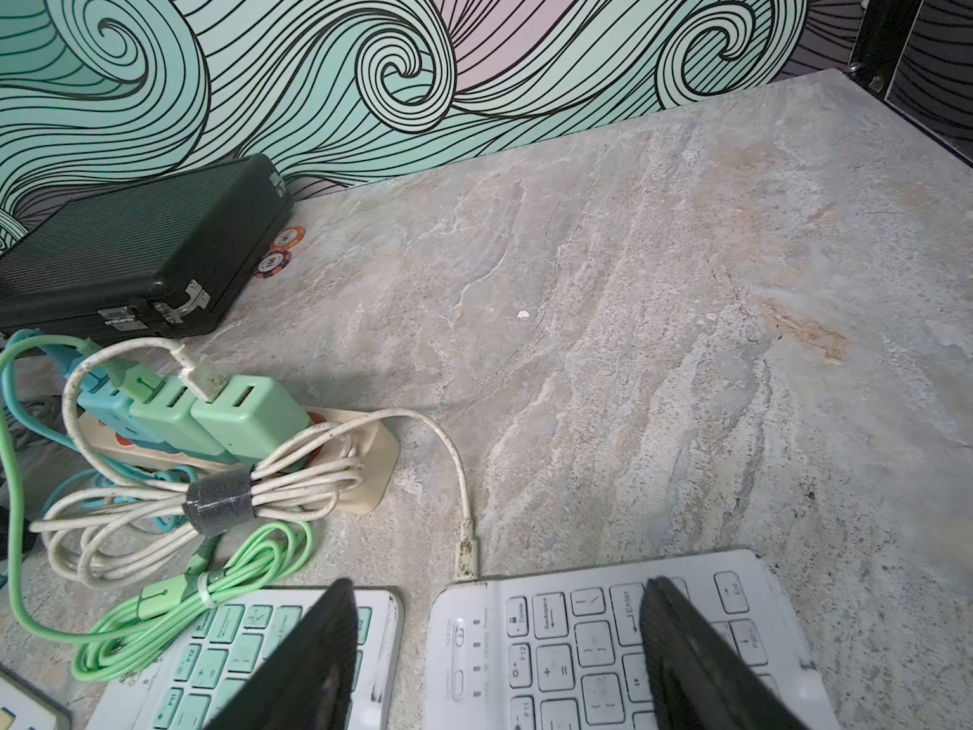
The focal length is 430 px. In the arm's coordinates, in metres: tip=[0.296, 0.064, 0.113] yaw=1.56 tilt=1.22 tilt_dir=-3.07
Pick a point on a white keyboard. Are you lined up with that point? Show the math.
White keyboard: pixel (595, 661)
Spot straight below the gripper: (552, 685)
Gap right in the picture ≈ 0.018 m
Gap up in the picture ≈ 0.007 m
Picture right, in the arm's axes = (cos(yaw), sin(yaw)) = (cos(1.56), sin(1.56)) = (0.011, 1.000)
Picture up, in the arm's axes = (-sin(yaw), cos(yaw)) = (-1.000, 0.011)
Move = gap right × picture right + gap up × picture up = 0.018 × (0.011, 1.000) + 0.007 × (-1.000, 0.011) = (-0.007, 0.018) m
New position = tip + move = (0.296, 0.064) + (-0.007, 0.018) = (0.289, 0.082) m
Length of the move = √((-0.007)² + 0.018²) = 0.019 m
Lined up (within 0.02 m)? 0.019 < 0.02, so yes
